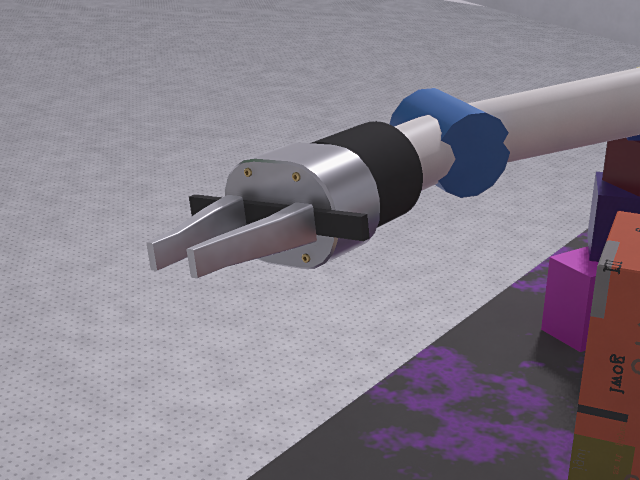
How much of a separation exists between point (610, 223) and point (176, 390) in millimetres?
1387

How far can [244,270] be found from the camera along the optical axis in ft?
8.518

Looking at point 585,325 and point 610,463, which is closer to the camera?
point 610,463

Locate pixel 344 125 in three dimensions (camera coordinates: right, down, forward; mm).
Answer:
(83, -388, 3685)

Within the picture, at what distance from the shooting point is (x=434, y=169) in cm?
65.3

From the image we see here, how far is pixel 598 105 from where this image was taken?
2.237ft

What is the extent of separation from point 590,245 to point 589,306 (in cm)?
5.1

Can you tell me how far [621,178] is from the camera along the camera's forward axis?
833 mm

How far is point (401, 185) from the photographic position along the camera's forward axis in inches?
24.14

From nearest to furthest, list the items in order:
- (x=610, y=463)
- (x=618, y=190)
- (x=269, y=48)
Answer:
(x=610, y=463)
(x=618, y=190)
(x=269, y=48)

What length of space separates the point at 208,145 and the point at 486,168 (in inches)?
110.95

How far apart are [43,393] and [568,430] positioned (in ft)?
4.938

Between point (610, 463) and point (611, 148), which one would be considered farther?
point (611, 148)

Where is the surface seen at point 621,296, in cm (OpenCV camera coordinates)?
(13.6, 2.6, 49.2)

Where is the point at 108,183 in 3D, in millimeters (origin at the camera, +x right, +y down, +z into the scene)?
(-605, -162, 3114)

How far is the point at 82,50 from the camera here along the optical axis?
4.561 meters

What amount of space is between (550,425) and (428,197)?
2.351 metres

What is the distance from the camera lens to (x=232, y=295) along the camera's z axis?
247.1 cm

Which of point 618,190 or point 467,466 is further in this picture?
point 618,190

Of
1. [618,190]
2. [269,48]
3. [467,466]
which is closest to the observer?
[467,466]

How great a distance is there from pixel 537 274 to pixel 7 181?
2406 millimetres

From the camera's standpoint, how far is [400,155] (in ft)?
2.020

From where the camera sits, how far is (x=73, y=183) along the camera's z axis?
122.33 inches
